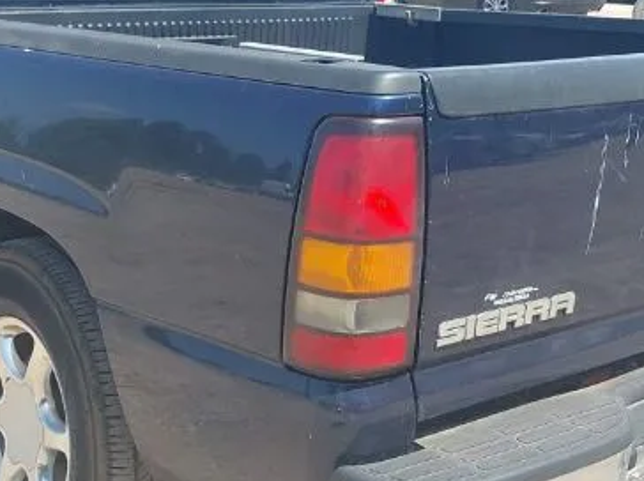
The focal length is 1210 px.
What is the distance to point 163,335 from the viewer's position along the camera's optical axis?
2.45 metres

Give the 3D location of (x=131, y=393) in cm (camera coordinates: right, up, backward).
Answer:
(-40, -32, -255)

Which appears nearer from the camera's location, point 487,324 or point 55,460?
point 487,324

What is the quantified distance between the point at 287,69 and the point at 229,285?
43 cm

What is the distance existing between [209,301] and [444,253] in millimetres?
469

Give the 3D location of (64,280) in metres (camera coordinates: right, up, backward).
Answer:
(-0.58, -0.09, -2.71)

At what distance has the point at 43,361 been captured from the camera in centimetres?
290

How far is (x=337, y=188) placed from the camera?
2133 millimetres

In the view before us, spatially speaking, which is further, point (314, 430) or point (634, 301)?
point (634, 301)

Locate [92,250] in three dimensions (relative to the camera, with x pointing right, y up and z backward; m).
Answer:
(-0.49, -0.02, -2.59)

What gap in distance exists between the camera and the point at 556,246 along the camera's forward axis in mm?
2418

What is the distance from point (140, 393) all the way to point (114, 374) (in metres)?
0.09

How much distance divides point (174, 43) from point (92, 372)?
29.1 inches

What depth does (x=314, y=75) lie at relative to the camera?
219 cm

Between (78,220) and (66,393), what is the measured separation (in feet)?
1.36

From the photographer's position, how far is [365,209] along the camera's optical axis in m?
2.13

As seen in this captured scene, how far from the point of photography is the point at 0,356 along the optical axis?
9.96 ft

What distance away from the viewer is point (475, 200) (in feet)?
7.39

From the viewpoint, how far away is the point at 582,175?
2411 mm

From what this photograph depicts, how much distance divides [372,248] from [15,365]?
1240 mm

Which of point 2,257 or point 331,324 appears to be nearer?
point 331,324
